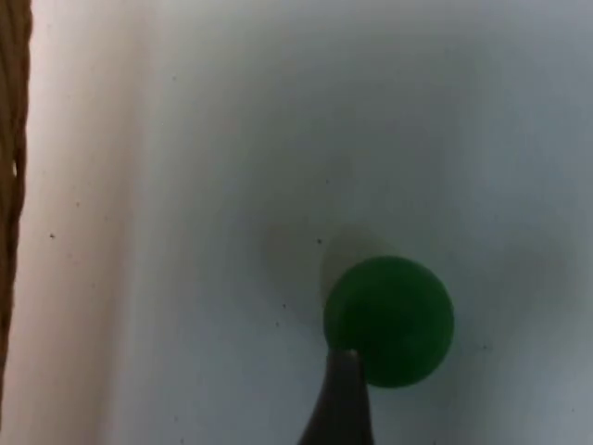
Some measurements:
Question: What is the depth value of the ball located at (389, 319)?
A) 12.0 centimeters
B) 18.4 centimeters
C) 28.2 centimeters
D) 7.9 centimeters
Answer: B) 18.4 centimeters

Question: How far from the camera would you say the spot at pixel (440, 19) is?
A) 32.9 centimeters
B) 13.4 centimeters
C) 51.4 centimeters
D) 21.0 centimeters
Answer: D) 21.0 centimeters

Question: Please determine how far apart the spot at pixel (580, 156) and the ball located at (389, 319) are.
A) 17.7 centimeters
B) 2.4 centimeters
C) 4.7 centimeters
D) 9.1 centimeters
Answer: D) 9.1 centimeters

